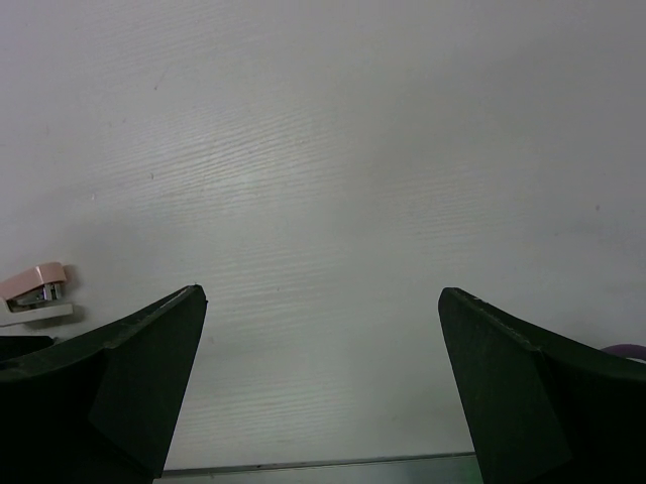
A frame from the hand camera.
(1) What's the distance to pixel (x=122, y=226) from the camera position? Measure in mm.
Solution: 304mm
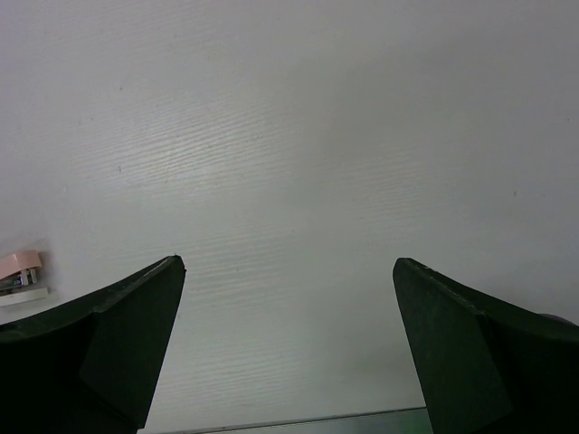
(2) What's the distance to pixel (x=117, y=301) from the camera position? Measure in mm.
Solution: 96mm
